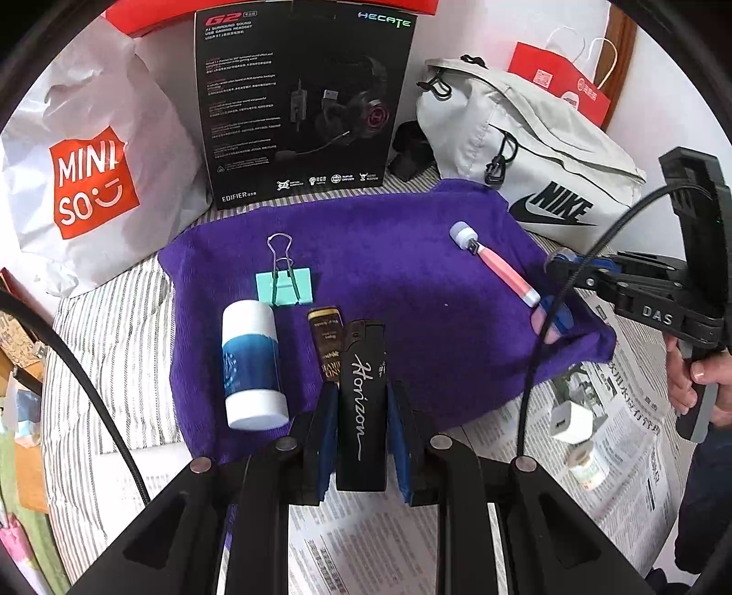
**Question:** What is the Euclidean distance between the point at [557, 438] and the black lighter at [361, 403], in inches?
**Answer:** Between the point at [557, 438] and the black lighter at [361, 403], the distance is 6.9 inches.

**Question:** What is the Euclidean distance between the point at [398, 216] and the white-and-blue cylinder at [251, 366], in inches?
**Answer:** Between the point at [398, 216] and the white-and-blue cylinder at [251, 366], the distance is 8.0 inches.

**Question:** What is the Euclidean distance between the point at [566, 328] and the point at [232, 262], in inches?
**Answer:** Between the point at [566, 328] and the point at [232, 262], the distance is 11.3 inches.

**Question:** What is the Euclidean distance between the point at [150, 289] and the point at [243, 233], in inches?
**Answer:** Between the point at [150, 289] and the point at [243, 233], the distance is 4.2 inches.

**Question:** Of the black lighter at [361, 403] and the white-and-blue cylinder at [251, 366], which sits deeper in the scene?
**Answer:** Depth comparison of the black lighter at [361, 403] and the white-and-blue cylinder at [251, 366]: the farther is the white-and-blue cylinder.

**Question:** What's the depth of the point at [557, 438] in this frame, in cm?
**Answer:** Looking through the camera, the point at [557, 438] is about 16.8 centimeters away.

